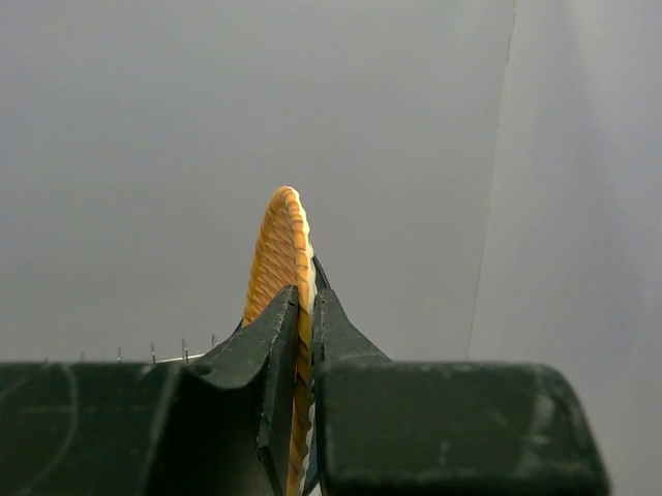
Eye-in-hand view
closest to lens, the point at 649,202 or the point at 73,465:
The point at 73,465
range the point at 257,185 to the point at 73,465:
47.9 cm
the point at 257,185 z distance from camera:
49.4 cm
